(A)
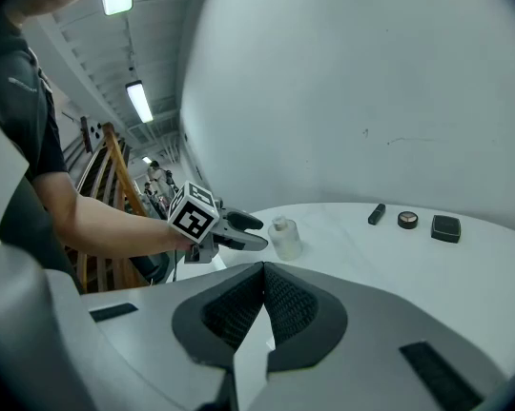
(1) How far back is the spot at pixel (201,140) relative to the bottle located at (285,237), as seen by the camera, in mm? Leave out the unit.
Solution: 1457
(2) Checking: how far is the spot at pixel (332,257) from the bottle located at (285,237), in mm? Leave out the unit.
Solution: 112
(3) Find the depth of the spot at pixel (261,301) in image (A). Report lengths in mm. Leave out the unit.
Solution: 102
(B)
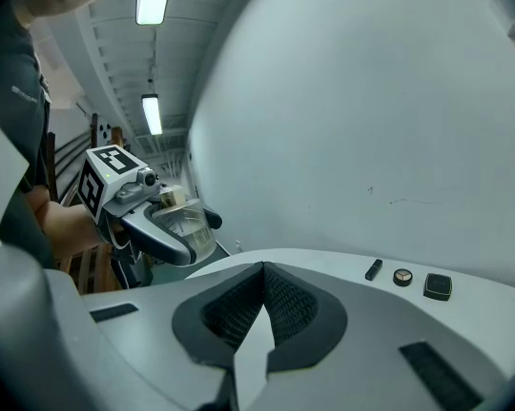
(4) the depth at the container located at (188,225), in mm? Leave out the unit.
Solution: 168
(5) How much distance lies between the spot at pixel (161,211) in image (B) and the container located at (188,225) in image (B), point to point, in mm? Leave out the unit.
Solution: 43
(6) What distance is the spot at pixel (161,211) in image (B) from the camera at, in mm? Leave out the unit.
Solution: 170
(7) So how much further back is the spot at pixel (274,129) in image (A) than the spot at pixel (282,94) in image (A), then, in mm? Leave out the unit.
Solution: 137
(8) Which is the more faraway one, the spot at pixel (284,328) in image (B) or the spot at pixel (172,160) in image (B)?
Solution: spot at pixel (172,160) in image (B)
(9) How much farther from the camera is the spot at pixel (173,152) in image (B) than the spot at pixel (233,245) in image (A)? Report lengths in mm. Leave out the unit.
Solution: 3233
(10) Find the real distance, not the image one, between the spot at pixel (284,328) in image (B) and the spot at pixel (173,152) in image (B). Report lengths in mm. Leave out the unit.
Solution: 4403
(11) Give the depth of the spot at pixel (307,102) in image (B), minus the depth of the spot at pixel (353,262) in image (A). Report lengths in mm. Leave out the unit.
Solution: 173
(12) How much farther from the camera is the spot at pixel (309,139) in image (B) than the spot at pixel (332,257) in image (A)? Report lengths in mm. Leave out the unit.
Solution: 183
